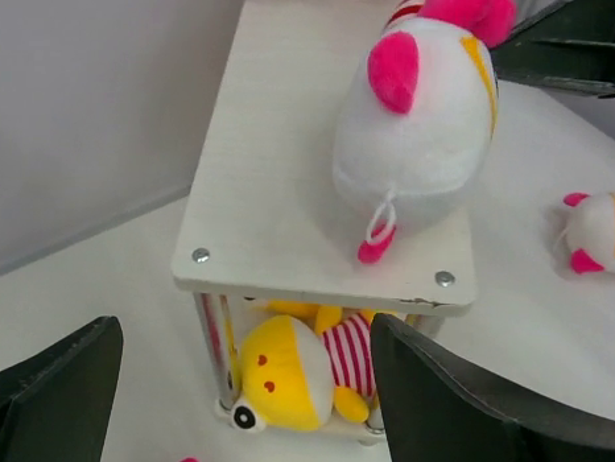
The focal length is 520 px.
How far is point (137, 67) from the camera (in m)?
0.670
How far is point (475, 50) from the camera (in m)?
0.263
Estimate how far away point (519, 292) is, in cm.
70.4
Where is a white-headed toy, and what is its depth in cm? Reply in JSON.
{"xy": [610, 229], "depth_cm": 66.5}
